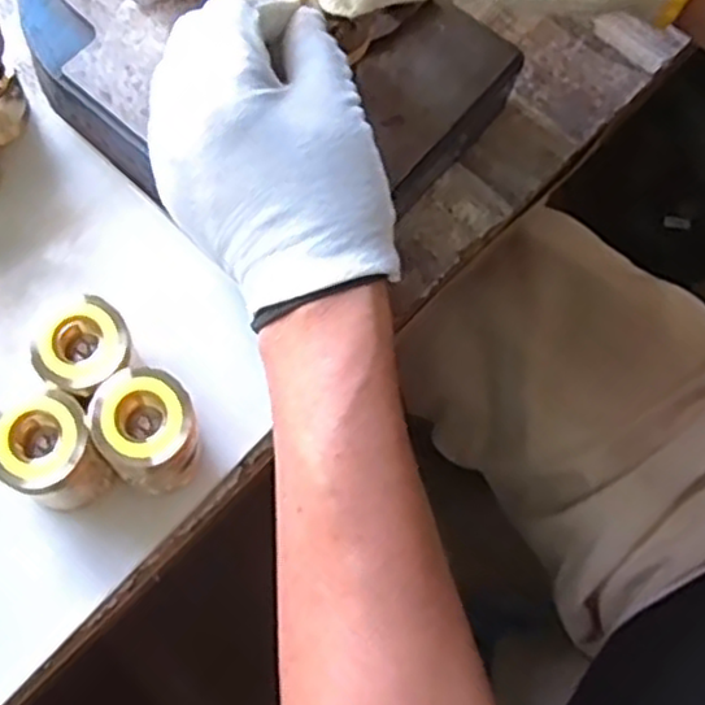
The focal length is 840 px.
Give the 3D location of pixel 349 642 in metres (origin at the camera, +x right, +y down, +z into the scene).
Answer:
(-0.002, 0.098, 0.299)

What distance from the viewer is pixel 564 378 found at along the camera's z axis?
596mm

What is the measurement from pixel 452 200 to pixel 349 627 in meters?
0.24

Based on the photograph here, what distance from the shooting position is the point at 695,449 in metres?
0.56

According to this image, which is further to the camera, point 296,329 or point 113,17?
point 113,17

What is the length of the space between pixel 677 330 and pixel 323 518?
364 millimetres

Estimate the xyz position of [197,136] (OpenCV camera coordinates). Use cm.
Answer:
(-5.7, -8.0, 30.3)

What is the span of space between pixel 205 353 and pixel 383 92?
15.9 cm

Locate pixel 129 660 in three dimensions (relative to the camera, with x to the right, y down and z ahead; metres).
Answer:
(-0.277, 0.378, 1.039)

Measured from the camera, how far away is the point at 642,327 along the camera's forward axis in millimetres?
576

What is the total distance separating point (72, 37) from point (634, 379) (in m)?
0.41

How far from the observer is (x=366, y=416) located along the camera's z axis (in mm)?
309

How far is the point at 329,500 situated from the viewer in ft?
1.00

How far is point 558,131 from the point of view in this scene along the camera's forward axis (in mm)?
480

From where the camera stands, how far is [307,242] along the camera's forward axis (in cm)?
31.1

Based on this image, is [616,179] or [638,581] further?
[616,179]

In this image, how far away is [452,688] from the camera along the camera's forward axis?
0.30 m

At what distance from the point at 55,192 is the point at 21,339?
0.08 meters

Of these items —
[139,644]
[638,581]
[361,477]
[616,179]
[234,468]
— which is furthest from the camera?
[139,644]

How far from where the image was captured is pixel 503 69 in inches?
17.05

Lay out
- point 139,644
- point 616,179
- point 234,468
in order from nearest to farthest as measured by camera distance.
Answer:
point 234,468
point 616,179
point 139,644

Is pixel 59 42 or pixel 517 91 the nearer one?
pixel 59 42

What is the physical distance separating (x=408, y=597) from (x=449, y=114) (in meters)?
0.24
